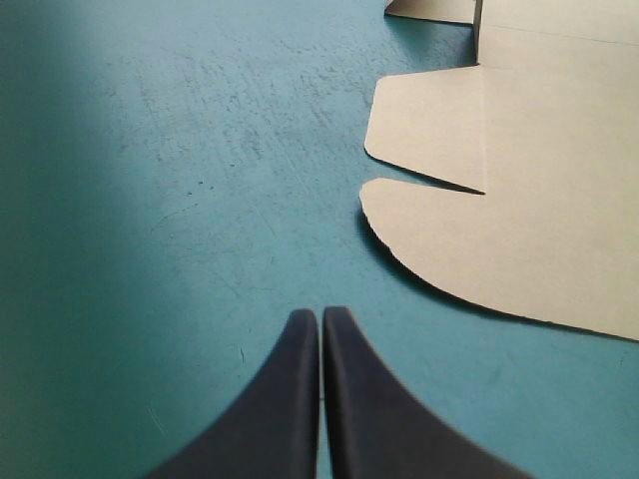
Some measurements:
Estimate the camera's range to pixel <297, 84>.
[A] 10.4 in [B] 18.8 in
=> [B] 18.8 in
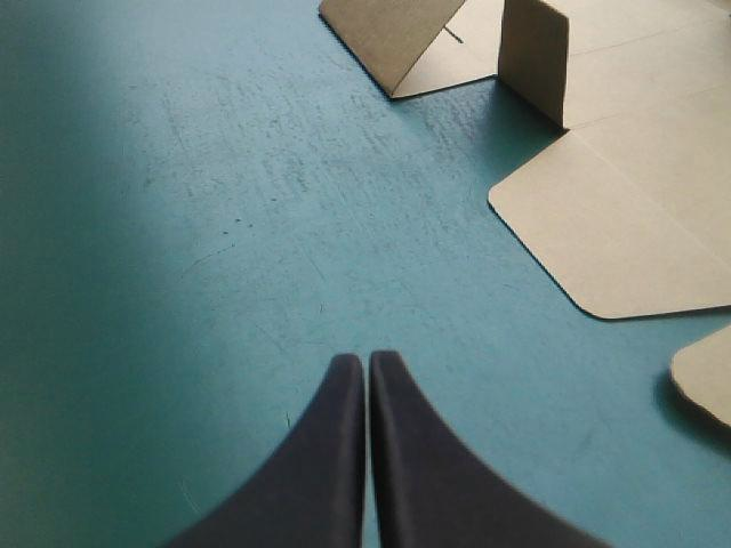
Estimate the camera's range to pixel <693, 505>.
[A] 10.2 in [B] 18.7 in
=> [A] 10.2 in
